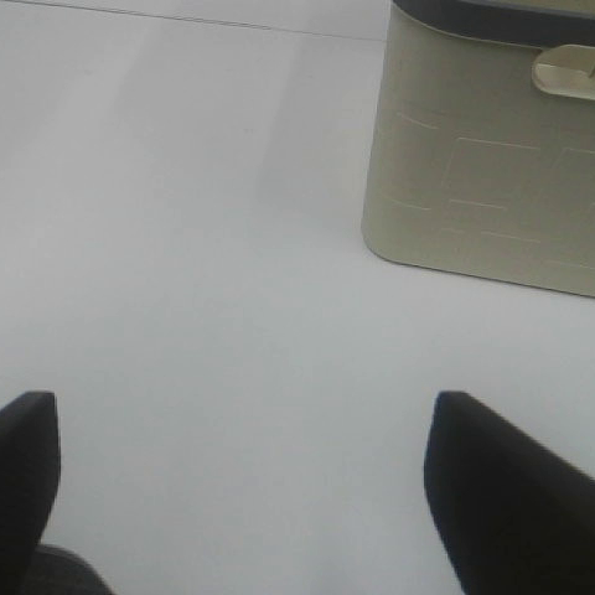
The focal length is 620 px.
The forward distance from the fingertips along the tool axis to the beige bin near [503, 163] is 27.0cm.
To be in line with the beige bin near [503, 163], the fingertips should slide 16.2cm right.
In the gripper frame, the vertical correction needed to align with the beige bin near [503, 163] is 0.2cm up.
